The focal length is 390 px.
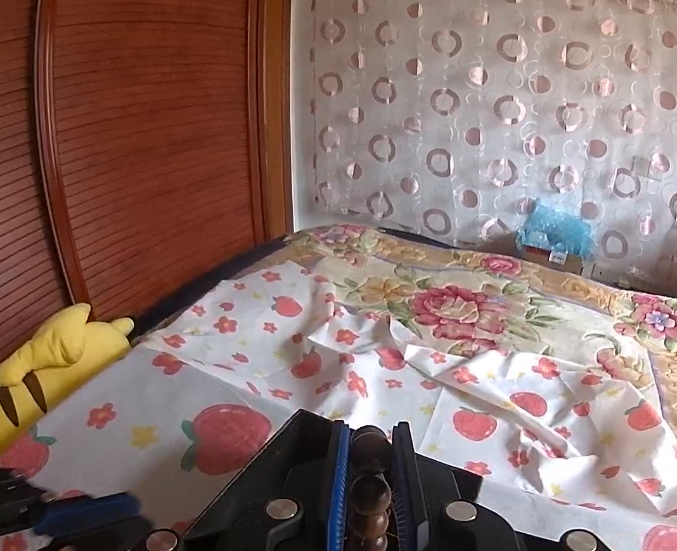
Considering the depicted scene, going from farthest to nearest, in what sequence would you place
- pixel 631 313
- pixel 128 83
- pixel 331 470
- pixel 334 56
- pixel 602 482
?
pixel 334 56
pixel 631 313
pixel 128 83
pixel 602 482
pixel 331 470

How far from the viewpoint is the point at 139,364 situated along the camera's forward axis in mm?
389

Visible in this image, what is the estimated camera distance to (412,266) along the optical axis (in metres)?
1.248

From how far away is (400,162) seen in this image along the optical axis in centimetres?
199.8

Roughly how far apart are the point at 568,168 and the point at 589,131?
0.223 metres

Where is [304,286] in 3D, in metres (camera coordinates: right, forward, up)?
(-0.092, 1.066, -0.029)

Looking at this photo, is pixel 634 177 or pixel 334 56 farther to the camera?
pixel 334 56

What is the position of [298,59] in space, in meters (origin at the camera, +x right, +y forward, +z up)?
(-0.252, 2.018, 1.263)

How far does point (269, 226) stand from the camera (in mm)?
1414

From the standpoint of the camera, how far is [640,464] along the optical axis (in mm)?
412

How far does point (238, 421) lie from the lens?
312mm

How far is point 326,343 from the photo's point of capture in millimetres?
855

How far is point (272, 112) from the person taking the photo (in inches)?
80.24

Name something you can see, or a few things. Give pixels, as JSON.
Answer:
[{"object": "dark wooden bead bracelet", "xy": [370, 494]}]

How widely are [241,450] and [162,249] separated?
85.2cm

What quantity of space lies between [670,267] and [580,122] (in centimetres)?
83.7

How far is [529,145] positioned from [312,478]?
1944mm

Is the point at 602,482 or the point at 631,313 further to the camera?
the point at 631,313
